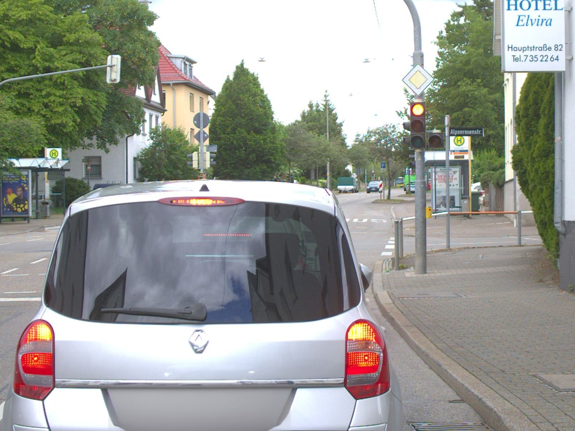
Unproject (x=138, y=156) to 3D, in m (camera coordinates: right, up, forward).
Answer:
(-9.57, 3.76, 79.12)

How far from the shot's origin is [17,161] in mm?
50529

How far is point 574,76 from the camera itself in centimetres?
1641

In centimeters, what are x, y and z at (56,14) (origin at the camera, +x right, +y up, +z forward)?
(-1204, 1042, 6384)

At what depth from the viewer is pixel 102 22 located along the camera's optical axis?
67.1 m

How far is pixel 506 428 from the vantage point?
7.91 m

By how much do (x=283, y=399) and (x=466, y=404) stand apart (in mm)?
4481

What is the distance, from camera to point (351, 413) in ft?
15.8

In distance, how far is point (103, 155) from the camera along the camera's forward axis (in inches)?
3104

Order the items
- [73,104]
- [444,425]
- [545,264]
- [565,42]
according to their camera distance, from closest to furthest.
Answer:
[444,425], [565,42], [545,264], [73,104]

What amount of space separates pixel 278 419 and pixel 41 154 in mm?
58351

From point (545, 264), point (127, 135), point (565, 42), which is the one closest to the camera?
point (565, 42)

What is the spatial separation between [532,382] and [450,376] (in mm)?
841

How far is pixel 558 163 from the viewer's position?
670 inches

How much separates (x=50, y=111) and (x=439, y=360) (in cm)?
5299

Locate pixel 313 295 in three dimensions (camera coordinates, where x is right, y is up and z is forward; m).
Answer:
(0.10, -0.32, 4.91)

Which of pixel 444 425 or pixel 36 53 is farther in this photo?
pixel 36 53

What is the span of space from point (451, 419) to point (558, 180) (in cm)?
915

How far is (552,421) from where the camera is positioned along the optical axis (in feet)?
25.6

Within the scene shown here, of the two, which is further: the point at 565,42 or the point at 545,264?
the point at 545,264

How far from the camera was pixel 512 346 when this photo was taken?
37.4 feet

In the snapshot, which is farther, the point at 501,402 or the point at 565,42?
the point at 565,42

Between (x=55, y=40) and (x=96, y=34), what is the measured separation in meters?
2.46
